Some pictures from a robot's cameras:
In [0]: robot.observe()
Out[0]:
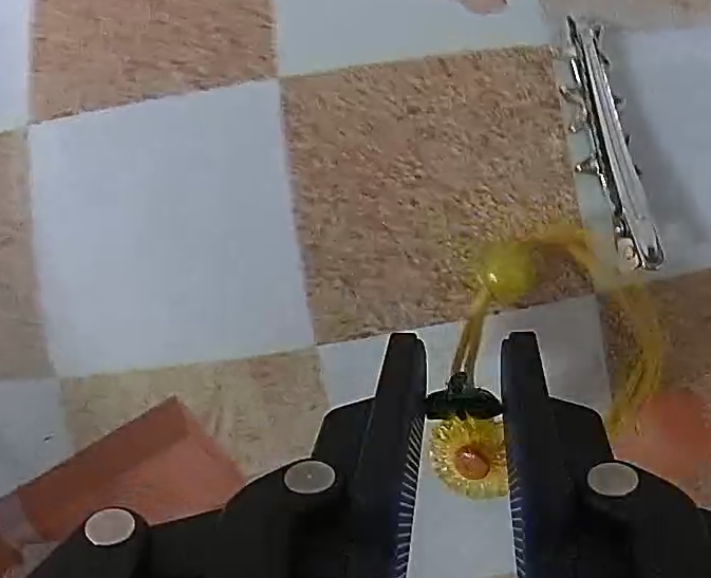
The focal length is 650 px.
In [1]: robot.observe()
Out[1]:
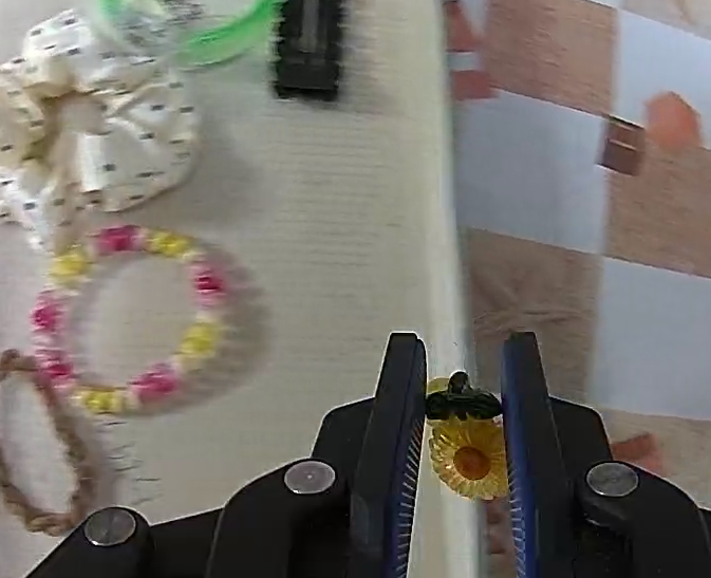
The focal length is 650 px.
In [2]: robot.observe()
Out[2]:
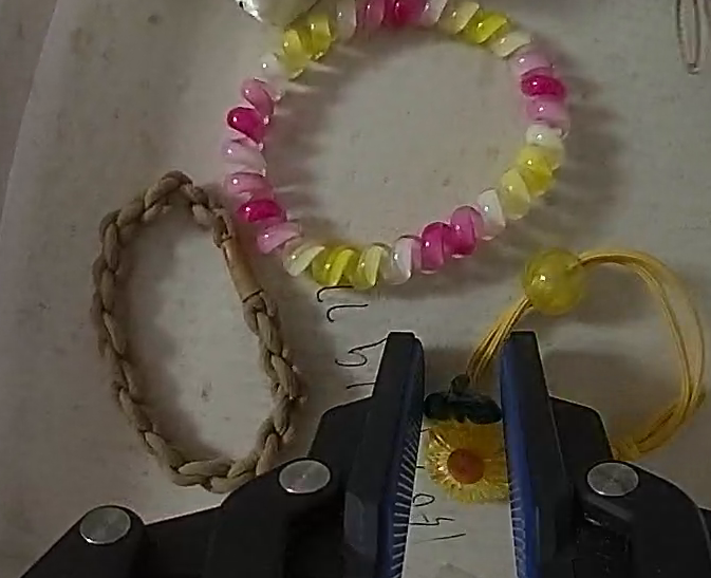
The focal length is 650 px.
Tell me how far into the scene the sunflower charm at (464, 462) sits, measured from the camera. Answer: 12.6 cm
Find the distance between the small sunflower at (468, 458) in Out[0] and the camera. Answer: 13.7 cm
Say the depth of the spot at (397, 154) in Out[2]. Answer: 13.7 cm
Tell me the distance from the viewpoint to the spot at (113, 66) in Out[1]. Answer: 21.7 cm
